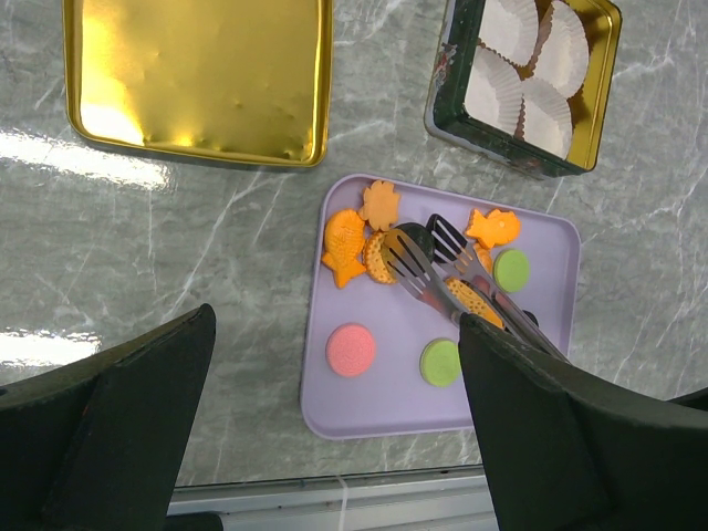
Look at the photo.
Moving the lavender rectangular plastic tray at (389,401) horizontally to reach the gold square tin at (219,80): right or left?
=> left
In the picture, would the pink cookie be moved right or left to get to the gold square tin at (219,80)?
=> left
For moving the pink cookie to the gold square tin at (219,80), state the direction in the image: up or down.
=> up
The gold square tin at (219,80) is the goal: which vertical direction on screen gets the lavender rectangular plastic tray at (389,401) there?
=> up
